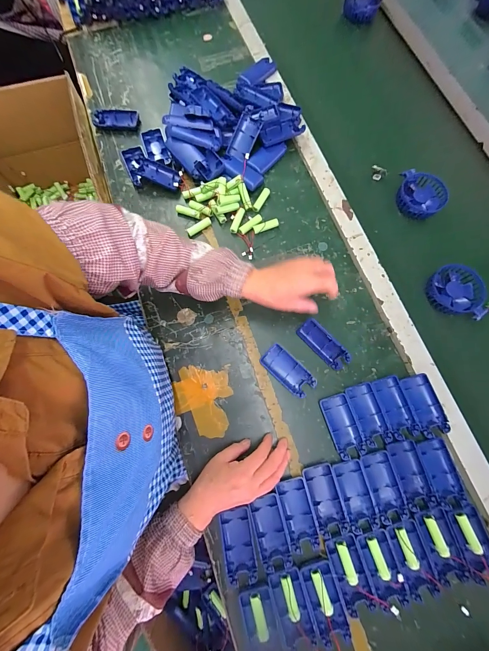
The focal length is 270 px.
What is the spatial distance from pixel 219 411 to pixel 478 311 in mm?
468

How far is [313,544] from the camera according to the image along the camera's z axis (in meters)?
0.385

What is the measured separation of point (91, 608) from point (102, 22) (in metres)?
1.076

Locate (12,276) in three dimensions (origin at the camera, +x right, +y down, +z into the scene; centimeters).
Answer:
(-16.9, -3.6, 19.8)

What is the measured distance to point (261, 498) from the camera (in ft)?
1.350

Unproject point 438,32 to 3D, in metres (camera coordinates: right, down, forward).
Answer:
(0.543, -0.821, 0.763)

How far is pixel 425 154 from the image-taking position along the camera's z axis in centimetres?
67.5

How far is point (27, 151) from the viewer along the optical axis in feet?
2.161

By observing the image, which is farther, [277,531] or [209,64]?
[209,64]

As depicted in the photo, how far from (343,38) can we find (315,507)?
43.12 inches

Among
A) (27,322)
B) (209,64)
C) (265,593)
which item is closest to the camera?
(27,322)

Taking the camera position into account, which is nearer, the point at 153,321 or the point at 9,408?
the point at 9,408

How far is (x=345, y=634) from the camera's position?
1.177 ft

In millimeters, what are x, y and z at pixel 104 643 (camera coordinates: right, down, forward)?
(-154, 349, 299)

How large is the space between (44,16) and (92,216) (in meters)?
1.139

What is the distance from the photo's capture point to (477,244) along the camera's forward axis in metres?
0.634

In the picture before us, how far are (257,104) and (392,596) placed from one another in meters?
0.874

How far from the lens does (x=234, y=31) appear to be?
662 millimetres

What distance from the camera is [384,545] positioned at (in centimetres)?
38.6

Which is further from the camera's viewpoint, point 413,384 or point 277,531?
point 413,384

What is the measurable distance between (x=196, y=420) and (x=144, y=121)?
2.114 feet

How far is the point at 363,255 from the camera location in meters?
0.508

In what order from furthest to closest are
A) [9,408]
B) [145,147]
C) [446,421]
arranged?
[145,147] → [446,421] → [9,408]
